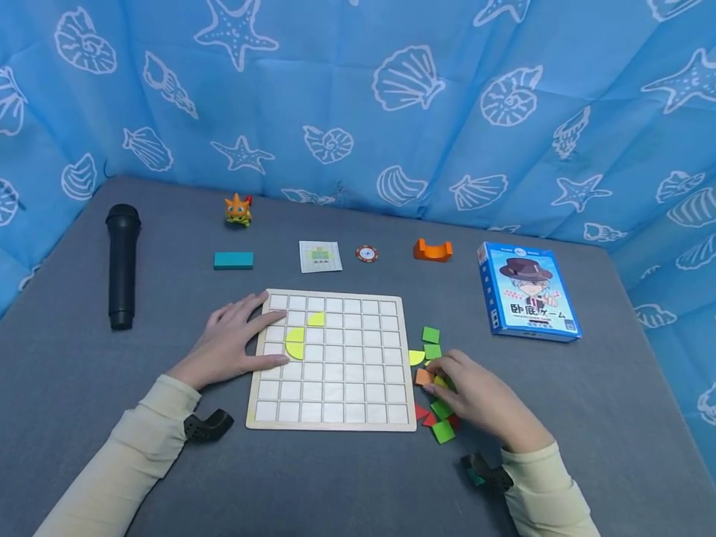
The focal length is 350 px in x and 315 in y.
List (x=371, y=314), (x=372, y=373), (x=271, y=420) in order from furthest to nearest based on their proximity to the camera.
(x=371, y=314), (x=372, y=373), (x=271, y=420)

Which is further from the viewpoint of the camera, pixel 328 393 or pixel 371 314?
pixel 371 314

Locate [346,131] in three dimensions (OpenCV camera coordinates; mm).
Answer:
(-19, -244, 566)

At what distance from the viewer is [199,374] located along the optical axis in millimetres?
426

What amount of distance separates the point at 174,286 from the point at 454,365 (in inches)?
17.23

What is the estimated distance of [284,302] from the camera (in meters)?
0.554

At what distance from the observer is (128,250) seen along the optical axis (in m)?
0.552

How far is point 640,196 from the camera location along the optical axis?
24.99 inches

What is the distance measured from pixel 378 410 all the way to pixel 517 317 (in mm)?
273

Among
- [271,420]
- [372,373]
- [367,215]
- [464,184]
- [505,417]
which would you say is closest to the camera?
[505,417]

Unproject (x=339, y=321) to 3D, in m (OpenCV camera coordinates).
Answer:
(-0.030, 0.092, 0.551)

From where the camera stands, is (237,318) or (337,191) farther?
(337,191)

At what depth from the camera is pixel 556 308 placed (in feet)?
1.947

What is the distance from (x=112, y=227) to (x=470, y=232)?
2.117 ft

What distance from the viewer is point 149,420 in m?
0.378

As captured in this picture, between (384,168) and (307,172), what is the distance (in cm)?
13.9

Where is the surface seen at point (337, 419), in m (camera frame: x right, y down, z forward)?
(-0.028, 0.220, 0.465)

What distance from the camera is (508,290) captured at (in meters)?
0.602

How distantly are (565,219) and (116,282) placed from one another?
2.572 feet

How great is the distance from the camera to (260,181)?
66.3cm

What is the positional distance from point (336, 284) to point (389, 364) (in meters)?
0.167

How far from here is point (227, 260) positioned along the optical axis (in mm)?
575

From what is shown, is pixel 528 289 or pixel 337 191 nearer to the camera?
pixel 528 289
